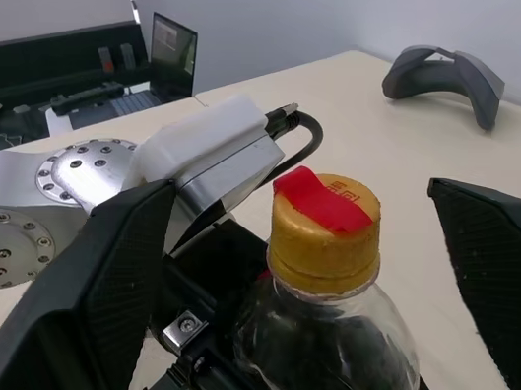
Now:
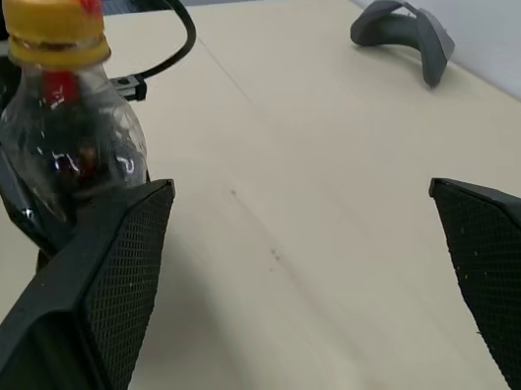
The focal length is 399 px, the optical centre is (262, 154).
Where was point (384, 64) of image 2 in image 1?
[428, 114]
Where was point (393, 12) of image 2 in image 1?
[426, 59]
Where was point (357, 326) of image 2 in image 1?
out of view
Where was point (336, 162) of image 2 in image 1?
[409, 239]
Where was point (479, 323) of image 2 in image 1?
on the gripper
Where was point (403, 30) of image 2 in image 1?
[440, 75]
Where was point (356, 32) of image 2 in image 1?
[389, 86]
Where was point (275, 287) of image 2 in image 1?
out of view
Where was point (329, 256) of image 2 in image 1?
[437, 369]
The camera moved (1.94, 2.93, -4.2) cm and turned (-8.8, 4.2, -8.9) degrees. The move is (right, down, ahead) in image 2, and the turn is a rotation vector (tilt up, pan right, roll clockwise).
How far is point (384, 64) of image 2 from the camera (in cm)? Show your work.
Same point in image 1: (428, 114)
Lens distortion: small
Without the rotation = (428, 114) rotated by (8.8, -4.2, 8.9) degrees = (407, 77)
Parallax in x = 407 − 384 = 23 px
Pixels from centre = 407 − 262 = 145 px
Depth = (focal length × move right − pixels from centre × move ahead) ÷ parallax = (399 × 1.94 − 145 × (-4.2)) ÷ 23 = (774.06 − (-609)) ÷ 23 = 1383.06 ÷ 23 = 60.1 cm
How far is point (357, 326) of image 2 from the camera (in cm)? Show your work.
Same point in image 1: out of view, so can't triangulate
Depth ≈ 27.9 cm
